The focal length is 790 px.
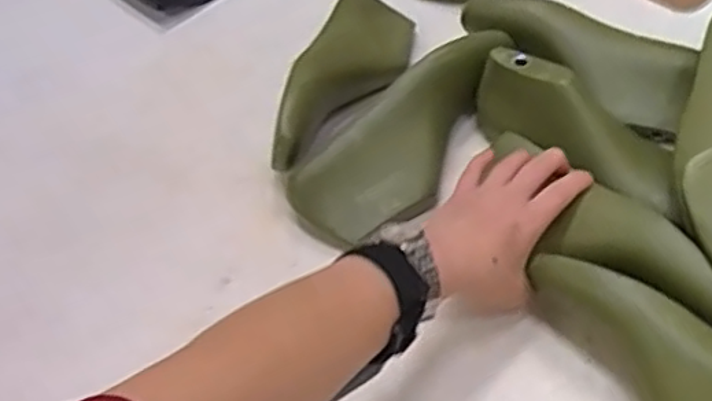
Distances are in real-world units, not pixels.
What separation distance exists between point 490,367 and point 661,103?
0.936 ft

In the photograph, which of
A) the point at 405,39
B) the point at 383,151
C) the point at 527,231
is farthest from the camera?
the point at 405,39

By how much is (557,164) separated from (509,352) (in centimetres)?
14.3

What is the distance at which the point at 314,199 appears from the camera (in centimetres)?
65.6

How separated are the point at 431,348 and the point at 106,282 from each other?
0.287m

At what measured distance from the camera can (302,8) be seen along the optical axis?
87.3cm

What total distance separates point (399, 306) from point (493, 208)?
0.416 ft

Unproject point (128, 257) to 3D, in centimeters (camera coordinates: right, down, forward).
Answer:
(-18.8, 4.8, 69.7)

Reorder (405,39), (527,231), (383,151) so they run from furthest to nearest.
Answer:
(405,39) > (383,151) > (527,231)

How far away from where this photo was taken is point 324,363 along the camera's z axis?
16.48 inches

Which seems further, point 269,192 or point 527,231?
point 269,192

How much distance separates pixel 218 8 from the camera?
2.937 ft

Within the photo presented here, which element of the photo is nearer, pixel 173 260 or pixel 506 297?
pixel 506 297

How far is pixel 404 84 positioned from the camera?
67.1 centimetres

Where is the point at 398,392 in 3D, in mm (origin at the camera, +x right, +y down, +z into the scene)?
(31, 136, 564)

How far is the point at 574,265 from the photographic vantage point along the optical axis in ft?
1.724

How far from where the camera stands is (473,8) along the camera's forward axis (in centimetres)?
73.0

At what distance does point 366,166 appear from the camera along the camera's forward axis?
65.2cm

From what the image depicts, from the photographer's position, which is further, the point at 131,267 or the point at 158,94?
the point at 158,94

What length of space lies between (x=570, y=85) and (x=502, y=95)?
0.071 metres

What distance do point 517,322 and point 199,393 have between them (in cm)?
29.7

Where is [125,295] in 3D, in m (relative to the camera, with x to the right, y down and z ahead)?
(-0.189, 0.080, 0.694)

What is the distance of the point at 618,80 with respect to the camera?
0.677m
